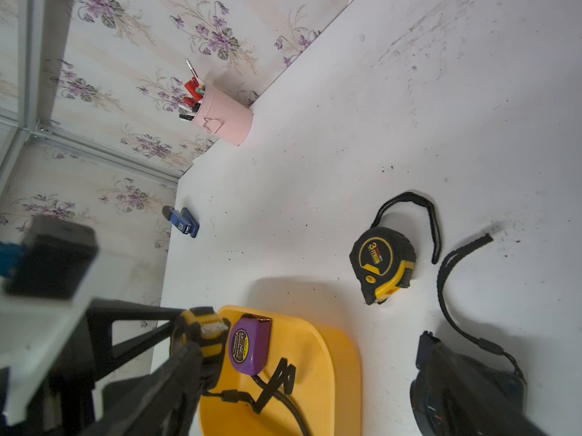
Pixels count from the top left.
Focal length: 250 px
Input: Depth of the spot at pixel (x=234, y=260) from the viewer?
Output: 50.8 cm
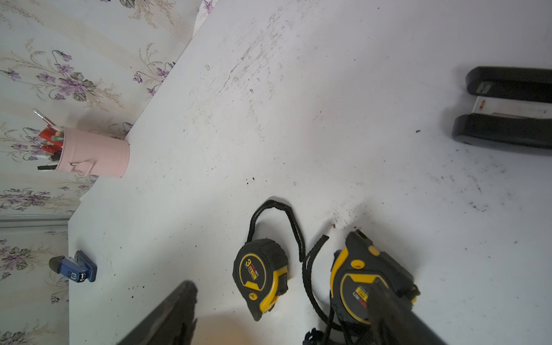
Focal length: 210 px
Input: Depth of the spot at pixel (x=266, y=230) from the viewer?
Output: 26.1 cm
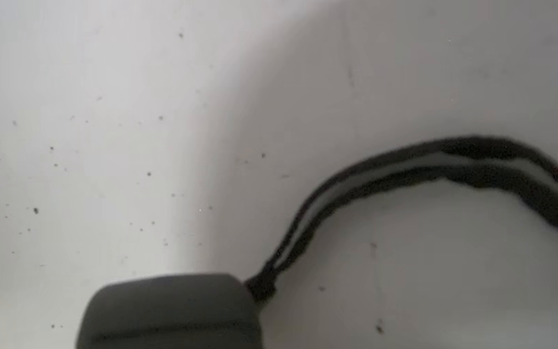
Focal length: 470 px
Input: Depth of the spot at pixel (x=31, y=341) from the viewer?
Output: 19.8 cm
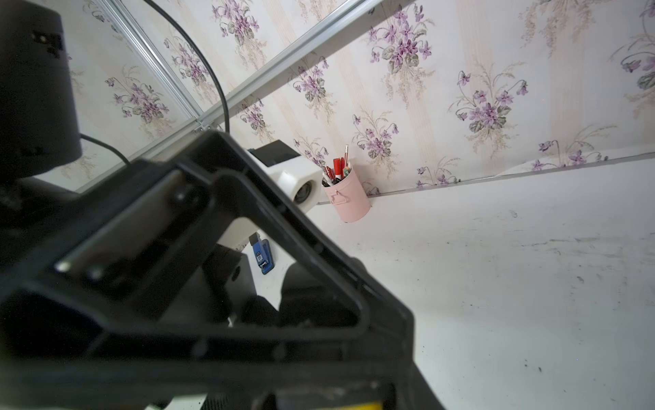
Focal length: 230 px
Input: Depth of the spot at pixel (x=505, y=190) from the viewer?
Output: 44.3 cm
